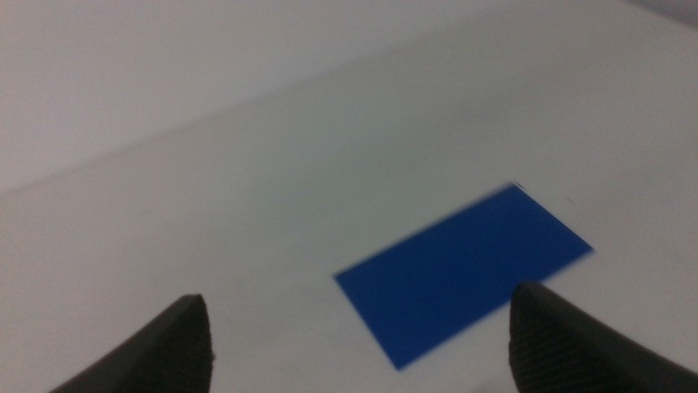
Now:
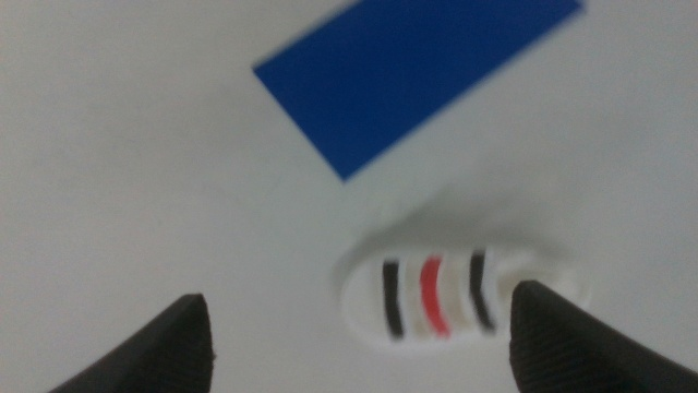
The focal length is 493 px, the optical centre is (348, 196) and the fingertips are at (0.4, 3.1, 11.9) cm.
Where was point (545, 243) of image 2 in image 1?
out of view
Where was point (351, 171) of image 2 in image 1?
[405, 363]
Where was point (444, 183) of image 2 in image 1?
[483, 380]
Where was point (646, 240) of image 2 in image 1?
out of view
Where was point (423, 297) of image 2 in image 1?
out of view
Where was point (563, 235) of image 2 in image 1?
out of view
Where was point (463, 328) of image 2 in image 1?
out of view
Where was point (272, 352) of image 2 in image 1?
out of view
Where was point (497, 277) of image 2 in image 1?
out of view
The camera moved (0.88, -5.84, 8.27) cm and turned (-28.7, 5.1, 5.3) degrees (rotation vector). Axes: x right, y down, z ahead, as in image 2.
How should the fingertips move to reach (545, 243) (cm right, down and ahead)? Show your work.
Same point in image 1: out of view, so can't triangulate
Estimated depth ≈ 29.3 cm
Right of the camera = (x − centre x) × depth ÷ focal length = (545 − 348) × 29.3 ÷ 493 = 11.7 cm
Down from the camera = (y − centre y) × depth ÷ focal length = (243 − 196) × 29.3 ÷ 493 = 2.8 cm
From the fingertips = (right, down, depth) − fingertips = (11.7, 2.8, 29.3) − (0.4, 3.1, 11.9) = (11.3, -0.3, 17.4) cm
Between the fingers? no
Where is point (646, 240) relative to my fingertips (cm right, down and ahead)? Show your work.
Same point in image 1: out of view, so can't triangulate
Estimated depth ≈ 29.1 cm
Right of the camera ≈ 17.4 cm
Down from the camera ≈ 2.6 cm
From the fingertips = (right, down, depth) − fingertips = (17.4, 2.6, 29.1) − (0.4, 3.1, 11.9) = (17.0, -0.5, 17.2) cm
Between the fingers? no
